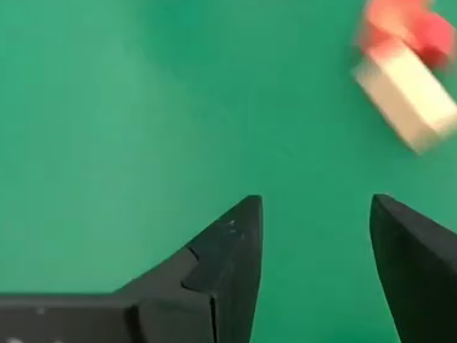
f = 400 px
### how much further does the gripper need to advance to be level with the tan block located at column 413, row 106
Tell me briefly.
Looks like 0.149 m.

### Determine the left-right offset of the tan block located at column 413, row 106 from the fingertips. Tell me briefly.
0.074 m to the right, more or less.

